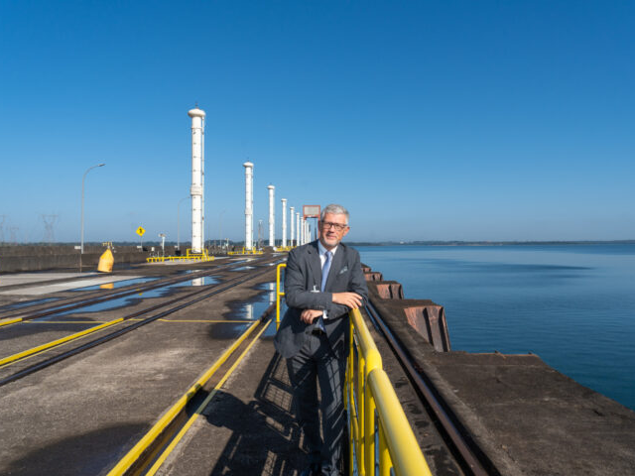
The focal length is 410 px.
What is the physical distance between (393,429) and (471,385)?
4.39 m

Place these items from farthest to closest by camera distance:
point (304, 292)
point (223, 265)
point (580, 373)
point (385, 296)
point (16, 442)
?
1. point (223, 265)
2. point (385, 296)
3. point (580, 373)
4. point (16, 442)
5. point (304, 292)

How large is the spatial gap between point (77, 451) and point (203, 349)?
3.43 m

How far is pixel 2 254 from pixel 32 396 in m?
30.4

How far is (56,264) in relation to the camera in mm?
26802

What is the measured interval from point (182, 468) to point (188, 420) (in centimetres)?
94

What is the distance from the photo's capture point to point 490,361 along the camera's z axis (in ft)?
20.4

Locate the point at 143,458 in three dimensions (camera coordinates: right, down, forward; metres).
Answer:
(-1.50, 1.91, 3.56)

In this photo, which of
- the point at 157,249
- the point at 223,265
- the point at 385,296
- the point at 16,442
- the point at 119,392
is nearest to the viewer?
the point at 16,442

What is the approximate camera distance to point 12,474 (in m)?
3.38

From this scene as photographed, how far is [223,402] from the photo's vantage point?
15.5ft

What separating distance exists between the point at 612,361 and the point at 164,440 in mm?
16653

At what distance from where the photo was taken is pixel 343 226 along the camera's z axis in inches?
127

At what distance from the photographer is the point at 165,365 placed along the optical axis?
20.3 ft

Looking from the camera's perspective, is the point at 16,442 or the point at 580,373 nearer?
the point at 16,442

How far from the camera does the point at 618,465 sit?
10.8 feet

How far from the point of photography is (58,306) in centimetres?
1143

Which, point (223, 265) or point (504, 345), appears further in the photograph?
point (223, 265)

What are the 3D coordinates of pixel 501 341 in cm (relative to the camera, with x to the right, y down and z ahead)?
(840, 473, 1829)

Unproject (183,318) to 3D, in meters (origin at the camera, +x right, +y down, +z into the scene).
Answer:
(-3.25, 1.97, 9.94)

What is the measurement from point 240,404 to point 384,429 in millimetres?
3554

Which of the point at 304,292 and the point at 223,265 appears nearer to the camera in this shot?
the point at 304,292

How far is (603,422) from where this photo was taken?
4.07m
